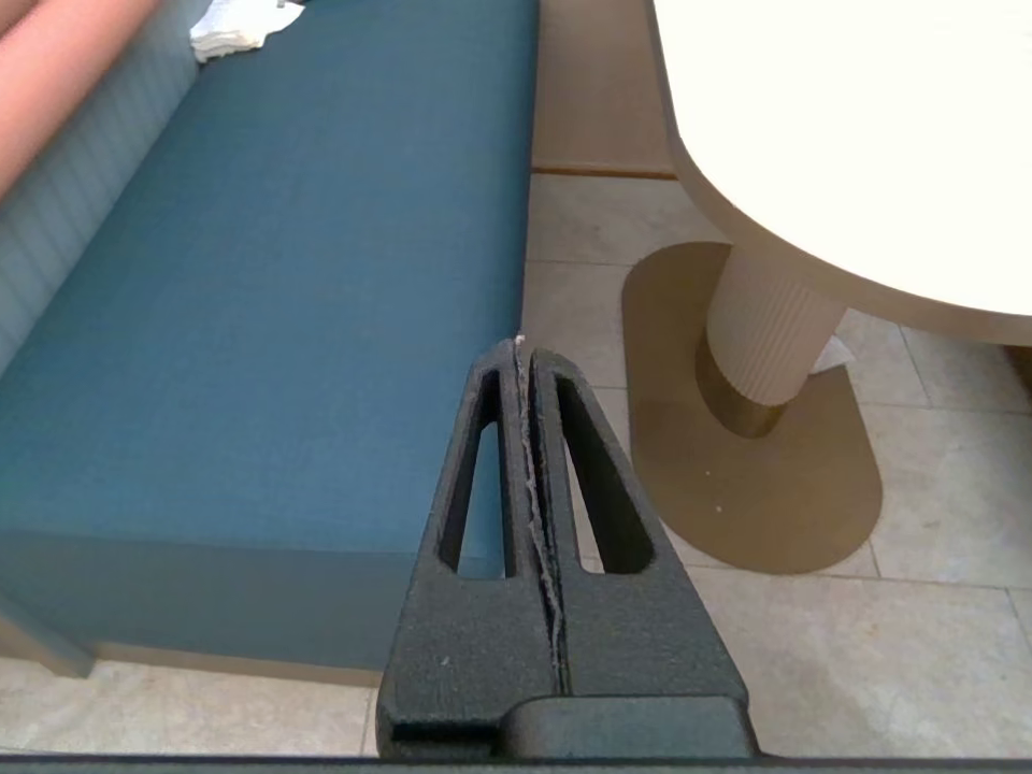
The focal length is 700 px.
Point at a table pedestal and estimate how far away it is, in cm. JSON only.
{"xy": [765, 485], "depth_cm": 108.7}
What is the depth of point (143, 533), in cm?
54.7
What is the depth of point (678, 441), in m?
1.142
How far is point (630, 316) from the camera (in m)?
1.313
